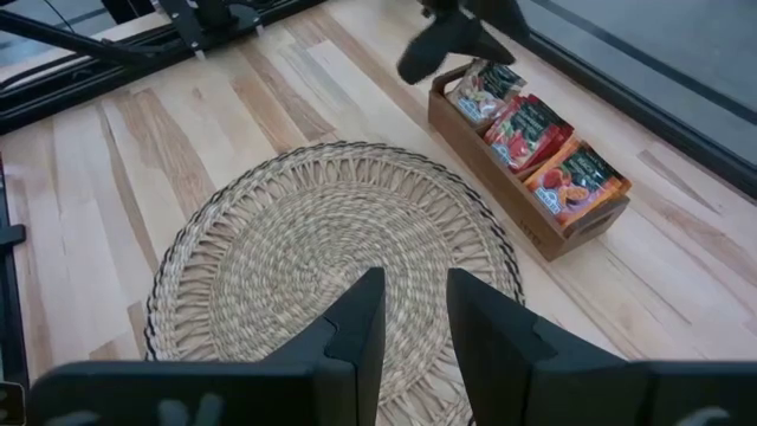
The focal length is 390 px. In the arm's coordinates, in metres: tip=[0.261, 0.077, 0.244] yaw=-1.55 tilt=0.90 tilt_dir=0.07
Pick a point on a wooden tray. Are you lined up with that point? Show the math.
Wooden tray: pixel (556, 240)
Spot straight below the gripper: (409, 390)
Offset right in the image ≈ 0.145 m
Offset up in the image ≈ 0.128 m
Image right, in the arm's axes = (cos(yaw), sin(yaw)) = (cos(-1.55), sin(-1.55)) = (0.021, -1.000)
Image up, in the arm's axes = (-sin(yaw), cos(yaw)) = (1.000, 0.021)
Move = offset right * image right + offset up * image up = 0.145 * (0.021, -1.000) + 0.128 * (1.000, 0.021) = (0.131, -0.142) m
Target = tip + move = (0.261, 0.077) + (0.131, -0.142) = (0.392, -0.065) m
Length of the move = sqrt(0.131^2 + (-0.142)^2) = 0.193 m
Lined up (within 0.02 m)? 0.193 >= 0.02, so no
